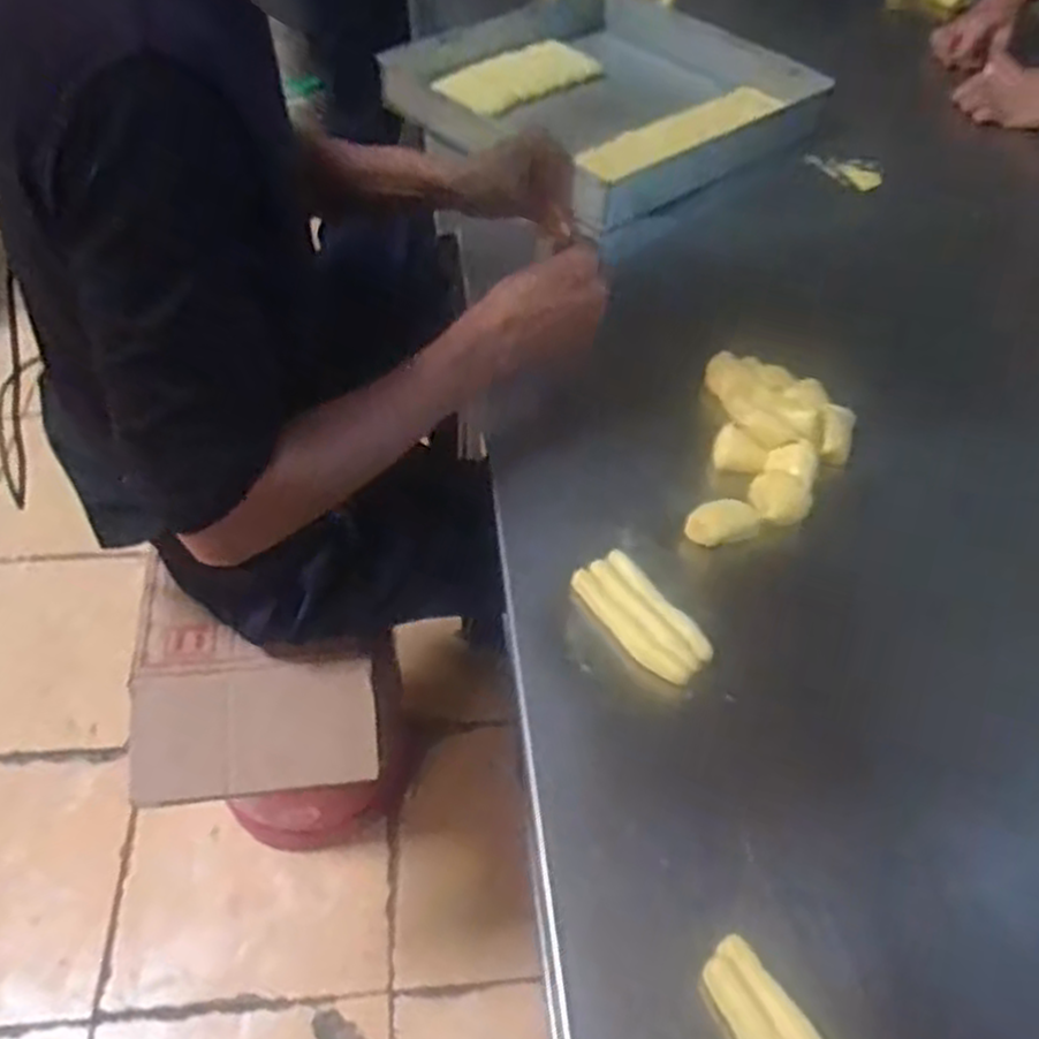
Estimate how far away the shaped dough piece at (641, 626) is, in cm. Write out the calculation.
Edges: (588, 563), (697, 673)
True size ~ 11.1 cm
Size in pixels = sqrt((697 - 588)**2 + (673 - 563)**2) = 155 px
Focal length ~ 890 px
Depth = focal length * true size / size in pixels = 890 * 11.1 / 155 = 63.7 cm
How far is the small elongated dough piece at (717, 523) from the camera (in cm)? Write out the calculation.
Edges: (683, 532), (758, 513)
True size ~ 6.0 cm
Size in pixels = sqrt((758 - 683)**2 + (532 - 513)**2) = 77 px
Depth = focal length * true size / size in pixels = 890 * 6.0 / 77 = 69.4 cm
